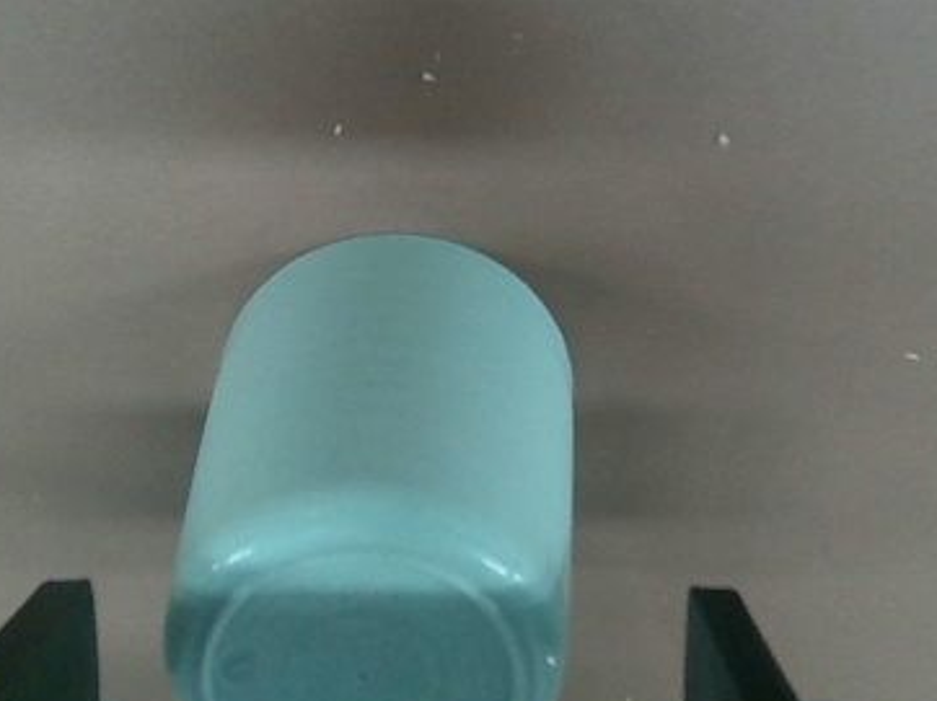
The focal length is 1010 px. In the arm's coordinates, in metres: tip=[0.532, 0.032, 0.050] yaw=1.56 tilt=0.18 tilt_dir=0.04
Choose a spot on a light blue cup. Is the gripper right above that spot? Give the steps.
Light blue cup: at (371, 611)
Spot straight below the gripper: (401, 611)
Error right in the image ≈ -0.002 m
Error up in the image ≈ 0.021 m
Image right, in the arm's axes = (cos(yaw), sin(yaw)) = (cos(1.56), sin(1.56)) = (0.011, 1.000)
Image up, in the arm's axes = (-sin(yaw), cos(yaw)) = (-1.000, 0.011)
Move = error right * image right + error up * image up = -0.002 * (0.011, 1.000) + 0.021 * (-1.000, 0.011) = (-0.021, -0.002) m
New position = tip + move = (0.532, 0.032) + (-0.021, -0.002) = (0.511, 0.030) m
Length of the move = sqrt((-0.021)^2 + (-0.002)^2) = 0.021 m
Lined up (within 0.02 m)? 0.021 >= 0.02, so no
